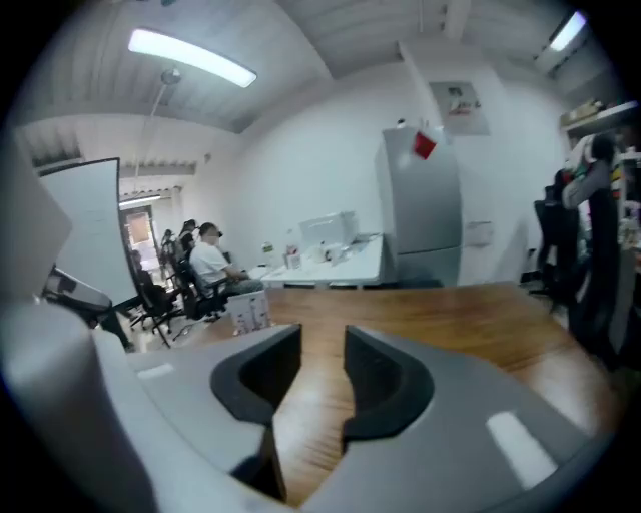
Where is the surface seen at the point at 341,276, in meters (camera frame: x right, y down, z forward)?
(0.081, 0.092, 0.628)

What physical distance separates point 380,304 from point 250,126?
9.287 feet

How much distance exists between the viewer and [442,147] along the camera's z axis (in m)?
0.72

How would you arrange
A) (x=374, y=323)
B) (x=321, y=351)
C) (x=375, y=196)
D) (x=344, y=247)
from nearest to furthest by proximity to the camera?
1. (x=321, y=351)
2. (x=374, y=323)
3. (x=344, y=247)
4. (x=375, y=196)

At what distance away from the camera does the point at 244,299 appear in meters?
0.31

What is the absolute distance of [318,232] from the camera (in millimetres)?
955

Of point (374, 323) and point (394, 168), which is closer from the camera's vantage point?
point (374, 323)

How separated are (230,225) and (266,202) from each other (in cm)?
101.1

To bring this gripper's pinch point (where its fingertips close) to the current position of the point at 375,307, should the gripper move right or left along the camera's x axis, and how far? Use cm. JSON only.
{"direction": "right", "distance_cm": 16.3}

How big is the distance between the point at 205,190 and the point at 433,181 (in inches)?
147.07

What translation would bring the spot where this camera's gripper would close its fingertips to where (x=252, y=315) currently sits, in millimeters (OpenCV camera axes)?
(-151, 87, 208)

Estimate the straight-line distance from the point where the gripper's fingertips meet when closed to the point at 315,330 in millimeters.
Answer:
305

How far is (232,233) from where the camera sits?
98.61 inches

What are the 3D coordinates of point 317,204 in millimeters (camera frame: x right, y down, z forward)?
(-45, -573, 1708)

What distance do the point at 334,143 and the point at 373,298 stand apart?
1.66 metres

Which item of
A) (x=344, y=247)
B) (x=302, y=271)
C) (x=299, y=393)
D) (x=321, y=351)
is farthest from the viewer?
(x=344, y=247)

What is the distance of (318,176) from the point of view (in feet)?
5.27

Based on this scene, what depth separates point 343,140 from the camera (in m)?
1.39

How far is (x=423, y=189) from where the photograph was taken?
32.87 inches

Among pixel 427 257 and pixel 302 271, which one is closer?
pixel 302 271

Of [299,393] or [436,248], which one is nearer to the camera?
[299,393]

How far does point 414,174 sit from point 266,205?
72.26 inches

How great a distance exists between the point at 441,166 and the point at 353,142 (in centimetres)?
95.3

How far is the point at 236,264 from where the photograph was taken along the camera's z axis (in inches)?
105.52

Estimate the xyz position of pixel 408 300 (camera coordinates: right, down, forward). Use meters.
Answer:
(0.258, 0.137, 0.406)

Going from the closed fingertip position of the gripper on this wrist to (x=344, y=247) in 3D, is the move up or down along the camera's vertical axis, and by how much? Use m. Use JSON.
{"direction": "up", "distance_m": 0.091}

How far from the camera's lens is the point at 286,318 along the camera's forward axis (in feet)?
1.47
